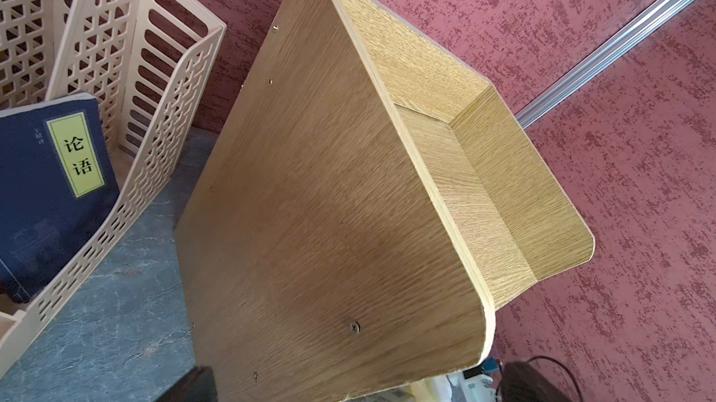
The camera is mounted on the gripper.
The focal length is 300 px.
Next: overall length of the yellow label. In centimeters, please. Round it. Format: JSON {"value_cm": 9}
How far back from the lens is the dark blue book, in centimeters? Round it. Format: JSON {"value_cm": 28}
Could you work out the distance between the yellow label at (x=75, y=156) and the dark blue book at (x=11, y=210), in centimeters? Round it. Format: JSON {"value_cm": 7}
